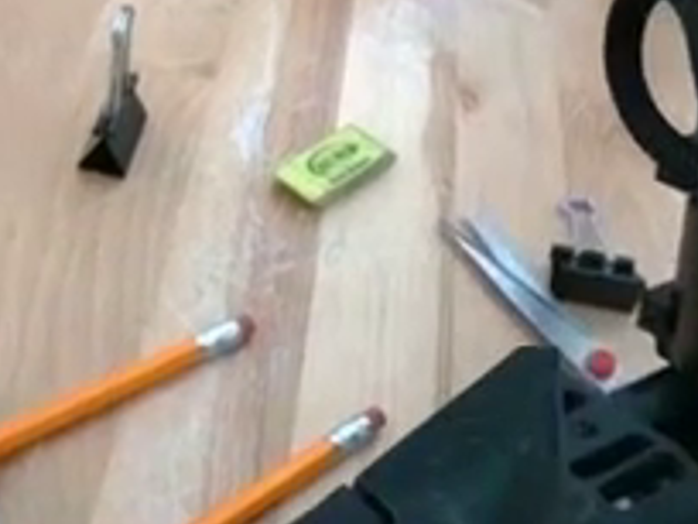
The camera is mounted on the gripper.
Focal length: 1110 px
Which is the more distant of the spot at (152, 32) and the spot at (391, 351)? The spot at (152, 32).
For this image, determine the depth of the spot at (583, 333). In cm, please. Approximately 38.3 centimetres.
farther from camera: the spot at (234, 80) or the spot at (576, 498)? The spot at (234, 80).
